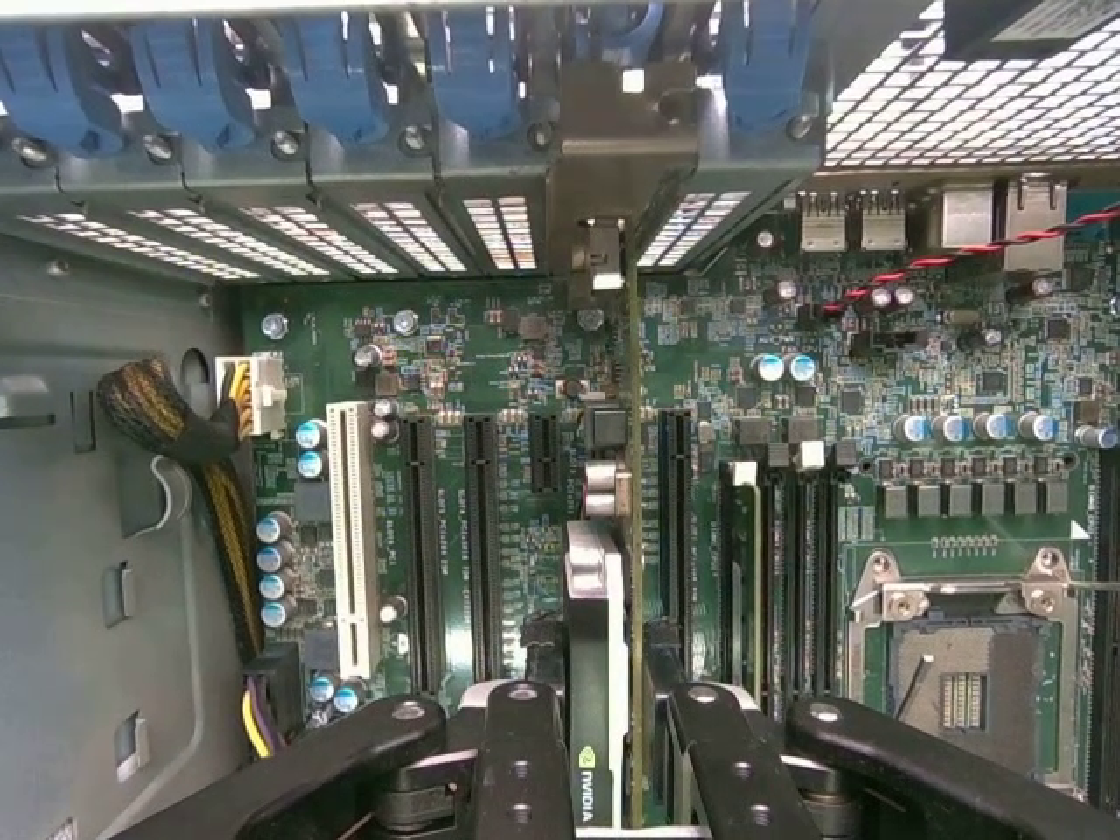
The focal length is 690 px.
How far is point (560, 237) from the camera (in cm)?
14.4
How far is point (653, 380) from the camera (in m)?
0.22
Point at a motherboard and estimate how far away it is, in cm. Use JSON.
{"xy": [872, 503], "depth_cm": 22.2}
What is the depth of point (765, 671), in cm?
22.4
